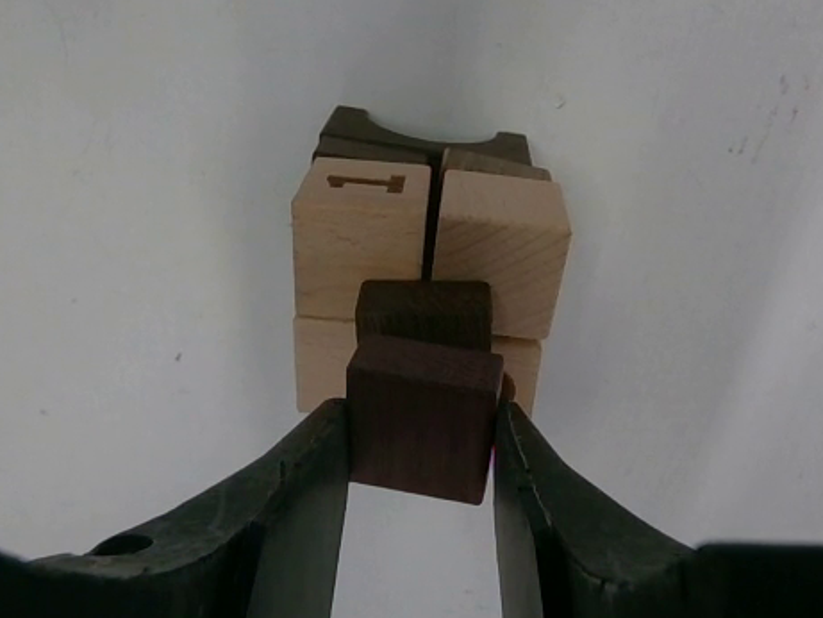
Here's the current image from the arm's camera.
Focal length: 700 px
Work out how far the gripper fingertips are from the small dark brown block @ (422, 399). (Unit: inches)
0.6 inches
